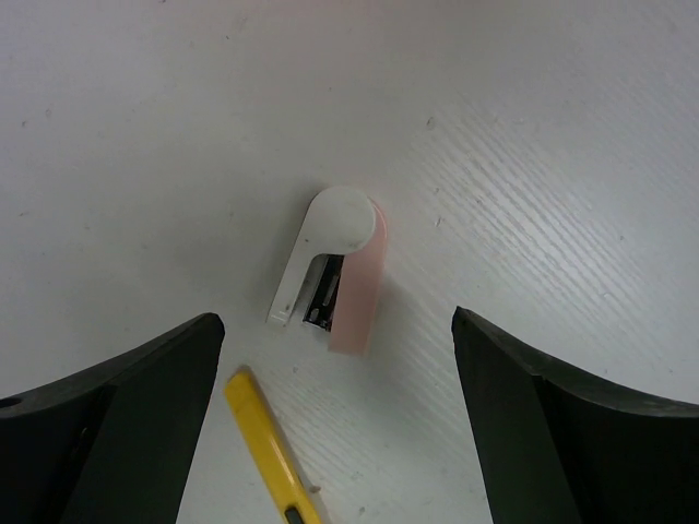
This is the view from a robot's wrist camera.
<question>In which direction and by how much should the end effector translate sideways to align with the small white-and-pink stapler, in inches? Answer in a sentence.</question>
<answer>The left/right gap between the gripper fingers and the small white-and-pink stapler measures 0.1 inches left.</answer>
<question>Tell me whether the yellow-black pen sits left of the fingers. Yes or no?</question>
<answer>Yes</answer>
<question>how far is the small white-and-pink stapler in front of gripper along the direction its pointing
(in inches) Answer in a sentence.</question>
<answer>In the gripper's forward direction, the gap from the tips to the small white-and-pink stapler measures 1.0 inches.</answer>
